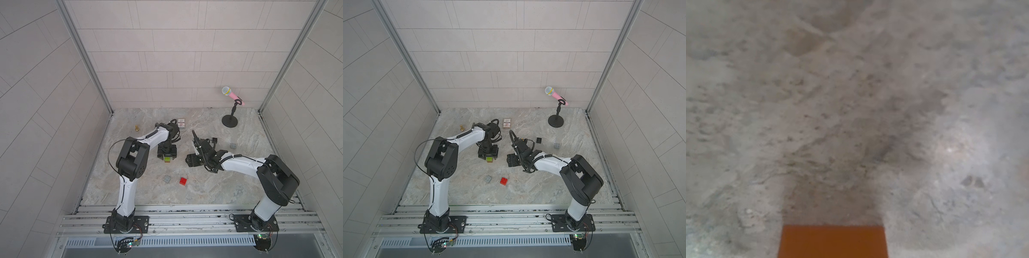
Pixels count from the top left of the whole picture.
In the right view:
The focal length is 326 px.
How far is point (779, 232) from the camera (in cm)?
9.5
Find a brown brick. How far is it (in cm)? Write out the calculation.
Position in the image: (833, 256)
Edges: (777, 255), (887, 255)
Span in pixels = 887 - 777 = 110 px
Real span ≈ 3.0 cm
Depth = focal length × real span / span in pixels = 326 × 3.0 / 110 = 8.9 cm
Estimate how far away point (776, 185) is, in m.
0.087
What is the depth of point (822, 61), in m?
0.071
